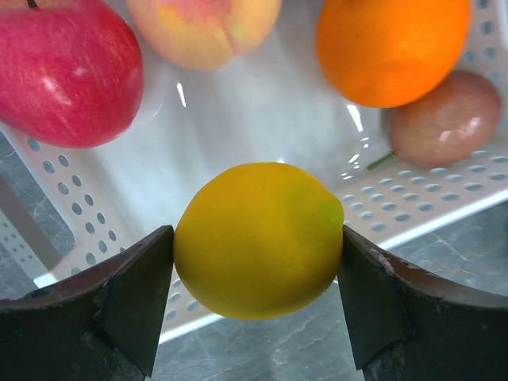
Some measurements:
Operator: Please work out how wide the yellow fruit at (258,244) is.
[1] 2.8 cm
[2] 6.9 cm
[3] 4.4 cm
[4] 10.7 cm
Robot: [2] 6.9 cm
